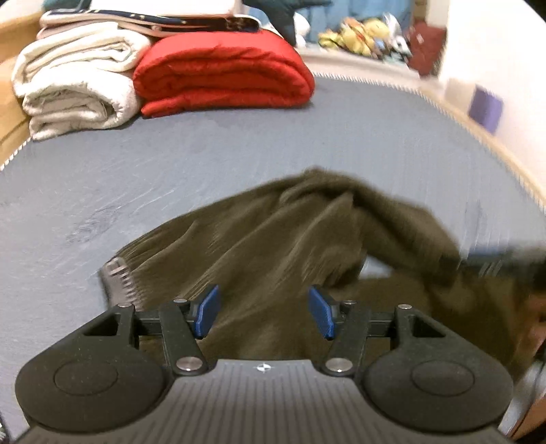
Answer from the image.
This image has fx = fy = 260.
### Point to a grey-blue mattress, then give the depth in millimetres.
(171,171), 540 mm

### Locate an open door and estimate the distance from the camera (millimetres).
Not found

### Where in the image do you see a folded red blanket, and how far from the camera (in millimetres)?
(222,72), 669 mm

